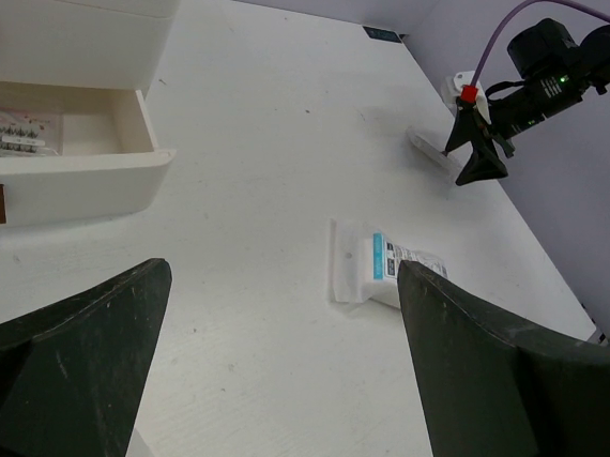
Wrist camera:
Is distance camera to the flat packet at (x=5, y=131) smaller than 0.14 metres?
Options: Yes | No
No
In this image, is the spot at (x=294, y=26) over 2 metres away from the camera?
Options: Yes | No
No
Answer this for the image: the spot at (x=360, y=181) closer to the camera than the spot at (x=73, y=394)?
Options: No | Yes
No
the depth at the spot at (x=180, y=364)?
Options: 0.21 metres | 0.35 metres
0.35 metres
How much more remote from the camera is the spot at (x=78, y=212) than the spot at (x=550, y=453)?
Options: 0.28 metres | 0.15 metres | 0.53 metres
0.28 metres
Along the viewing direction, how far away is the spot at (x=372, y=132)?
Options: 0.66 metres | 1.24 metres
0.66 metres
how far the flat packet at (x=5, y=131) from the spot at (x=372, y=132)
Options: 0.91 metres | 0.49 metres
0.49 metres
